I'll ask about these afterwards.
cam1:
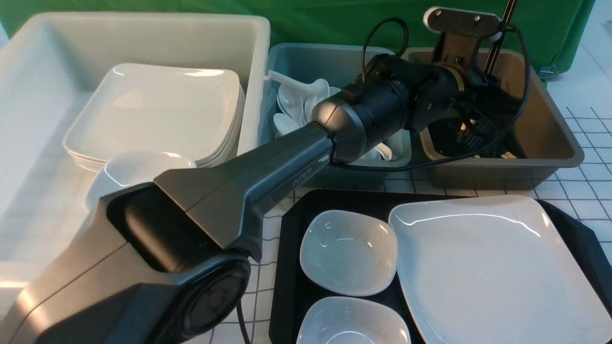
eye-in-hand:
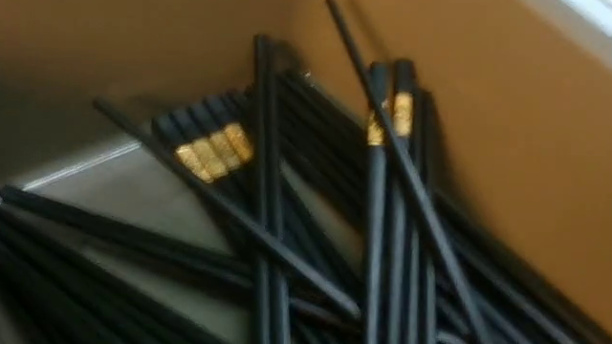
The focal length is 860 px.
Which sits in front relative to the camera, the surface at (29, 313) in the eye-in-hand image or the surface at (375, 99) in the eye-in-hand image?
The surface at (29, 313) in the eye-in-hand image.
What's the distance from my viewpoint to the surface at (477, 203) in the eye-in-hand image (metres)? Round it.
Roughly 0.33m.
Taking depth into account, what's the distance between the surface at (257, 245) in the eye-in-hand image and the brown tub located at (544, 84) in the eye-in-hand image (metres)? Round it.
Roughly 0.11m.
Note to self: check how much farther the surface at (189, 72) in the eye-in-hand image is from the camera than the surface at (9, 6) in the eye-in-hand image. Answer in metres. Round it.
Roughly 0.06m.
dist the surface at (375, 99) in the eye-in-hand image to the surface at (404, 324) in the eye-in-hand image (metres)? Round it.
Roughly 0.09m.
